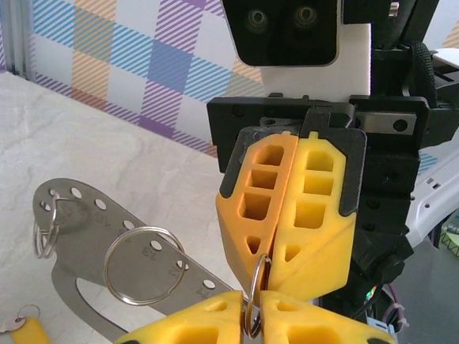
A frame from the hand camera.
**Is the small key at pixel column 13, row 323 left or right of the robot hand? Answer in a sentence.**
That's left.

**In the wrist camera, up or down from the end effector centerline, how far is the small key at pixel column 13, row 323 in meters? Tell me briefly.**
0.168 m down relative to the gripper axis.

**Report the distance the small key at pixel column 13, row 323 lies ahead of the fingertips along the gripper's heading. Use meters. Tell me briefly.**
0.138 m forward.

